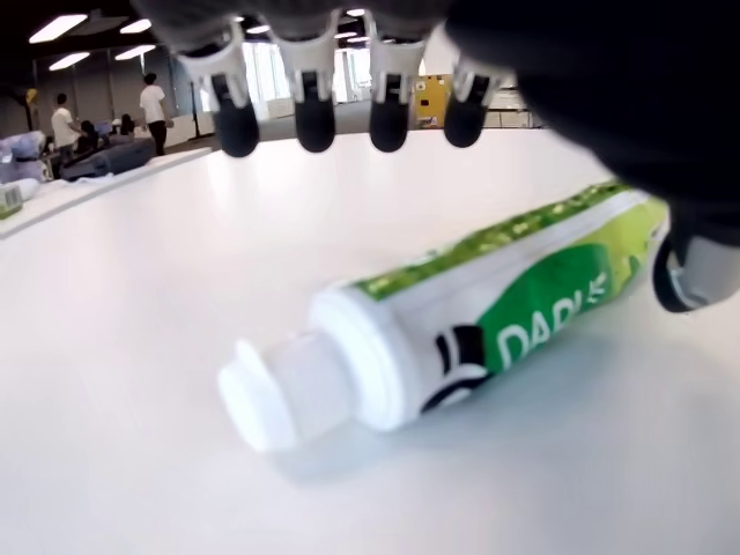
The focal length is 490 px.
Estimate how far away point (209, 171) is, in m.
0.443
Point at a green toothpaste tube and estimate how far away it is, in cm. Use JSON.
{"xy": [405, 340], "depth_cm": 7.0}
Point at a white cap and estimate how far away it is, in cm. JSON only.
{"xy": [286, 396], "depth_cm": 6.5}
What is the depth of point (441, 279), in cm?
7.9
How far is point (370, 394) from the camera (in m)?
0.071
